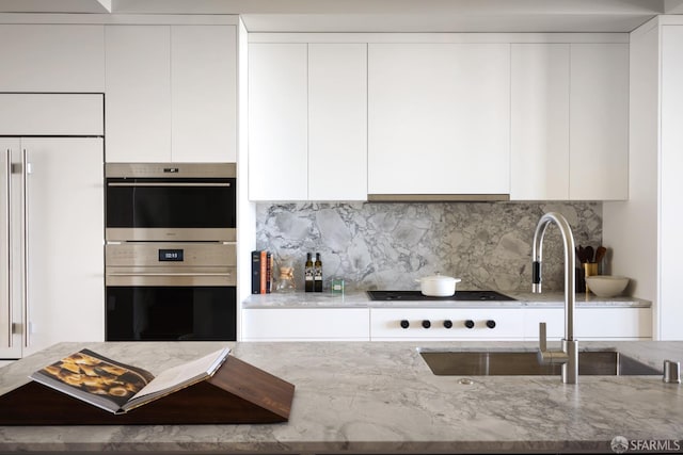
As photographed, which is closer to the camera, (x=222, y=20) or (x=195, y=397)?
(x=195, y=397)

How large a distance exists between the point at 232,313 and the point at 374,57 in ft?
5.70

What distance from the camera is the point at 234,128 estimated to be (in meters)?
3.04

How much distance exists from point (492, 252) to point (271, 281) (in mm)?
1505

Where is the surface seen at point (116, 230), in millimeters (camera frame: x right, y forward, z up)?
(-1235, 2980, -18)

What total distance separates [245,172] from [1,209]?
1.33 metres

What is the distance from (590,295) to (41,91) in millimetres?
3419

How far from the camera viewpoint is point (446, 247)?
3.69 metres

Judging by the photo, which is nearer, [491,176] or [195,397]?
[195,397]

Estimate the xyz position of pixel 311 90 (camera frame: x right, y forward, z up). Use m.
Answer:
(-0.18, 3.29, 0.83)

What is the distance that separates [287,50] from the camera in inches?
129

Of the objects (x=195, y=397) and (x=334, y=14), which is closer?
(x=195, y=397)

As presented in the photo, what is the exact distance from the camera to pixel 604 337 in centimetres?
307

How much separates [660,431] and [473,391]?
40 centimetres

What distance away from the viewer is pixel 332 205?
369cm

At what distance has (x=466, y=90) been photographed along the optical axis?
330cm

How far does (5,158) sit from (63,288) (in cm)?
77

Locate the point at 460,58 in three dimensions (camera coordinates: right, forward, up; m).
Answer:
(0.72, 3.29, 1.03)

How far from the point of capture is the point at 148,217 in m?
2.99

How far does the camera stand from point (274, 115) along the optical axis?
130 inches

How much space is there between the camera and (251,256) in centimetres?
340
